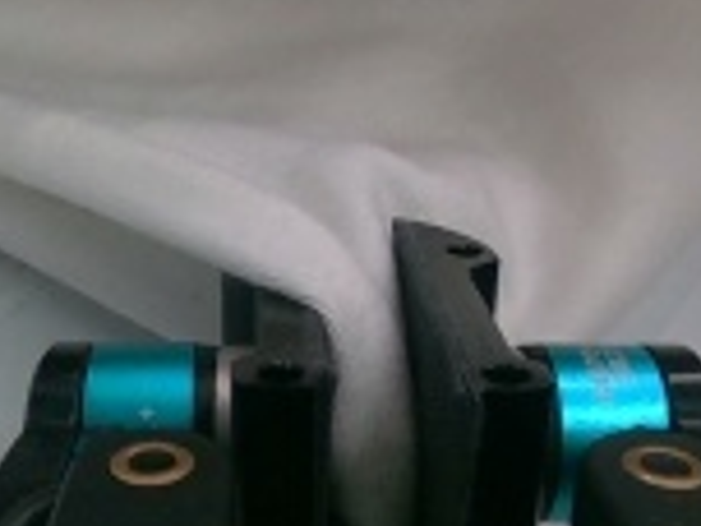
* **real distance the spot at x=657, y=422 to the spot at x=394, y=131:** 8.9 cm
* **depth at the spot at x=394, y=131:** 16.3 cm
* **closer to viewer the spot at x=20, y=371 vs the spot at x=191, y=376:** the spot at x=191, y=376
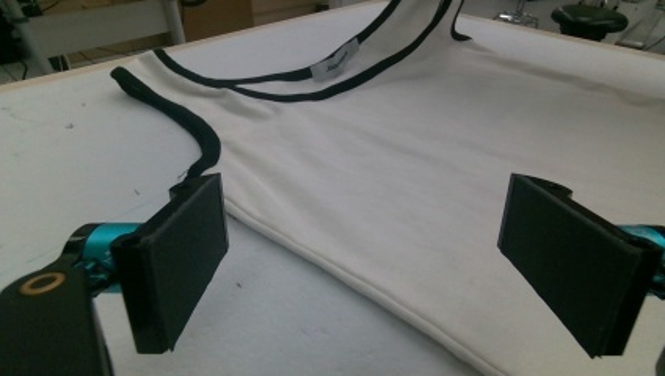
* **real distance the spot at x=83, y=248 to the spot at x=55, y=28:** 176.9 cm
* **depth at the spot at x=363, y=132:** 24.5 cm
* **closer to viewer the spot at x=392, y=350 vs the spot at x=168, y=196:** the spot at x=392, y=350
